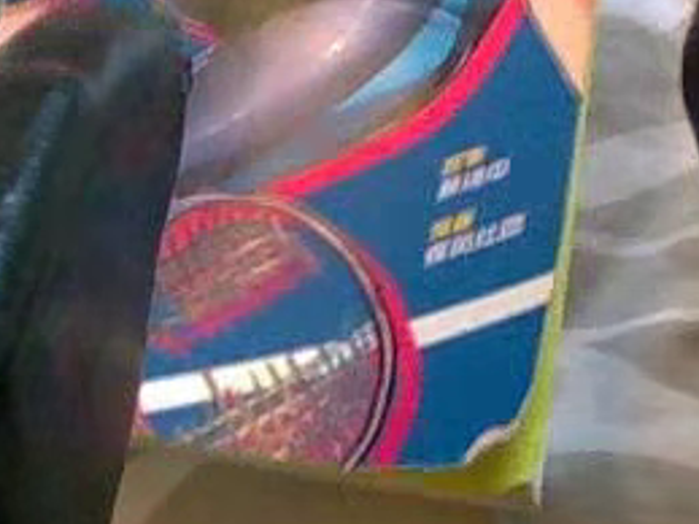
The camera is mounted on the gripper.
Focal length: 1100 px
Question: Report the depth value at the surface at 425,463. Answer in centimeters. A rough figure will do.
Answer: About 14 cm

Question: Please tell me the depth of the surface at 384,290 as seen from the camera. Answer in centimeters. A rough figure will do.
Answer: About 15 cm

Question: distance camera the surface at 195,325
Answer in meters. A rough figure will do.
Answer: About 0.16 m

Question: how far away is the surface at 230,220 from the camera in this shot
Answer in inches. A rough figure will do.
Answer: About 6 in

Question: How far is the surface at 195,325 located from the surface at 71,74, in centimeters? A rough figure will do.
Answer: About 9 cm

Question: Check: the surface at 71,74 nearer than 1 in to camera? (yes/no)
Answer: No

